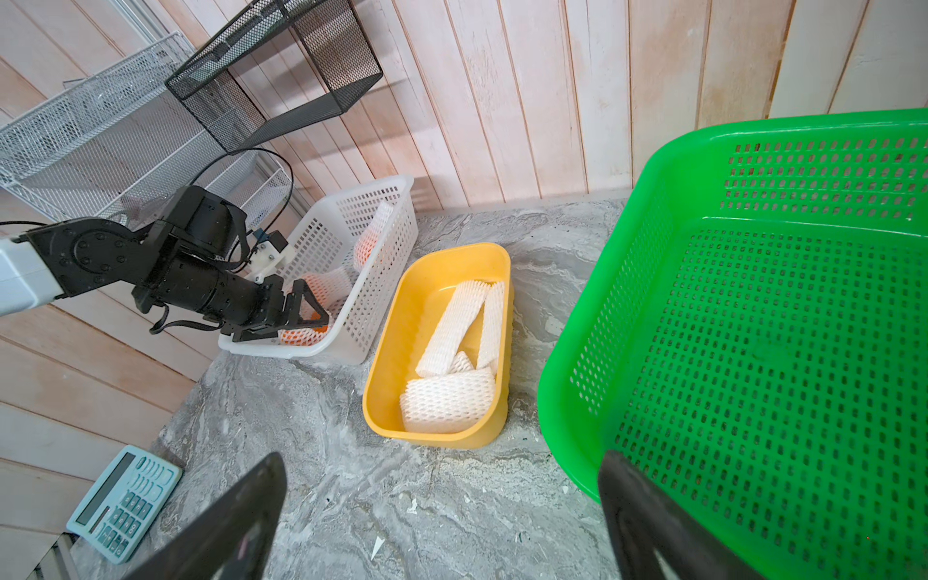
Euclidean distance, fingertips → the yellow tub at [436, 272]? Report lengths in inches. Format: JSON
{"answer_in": 15.8}
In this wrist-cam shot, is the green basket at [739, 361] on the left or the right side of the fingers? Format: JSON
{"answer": "right"}
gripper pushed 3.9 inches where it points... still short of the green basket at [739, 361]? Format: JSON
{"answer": true}
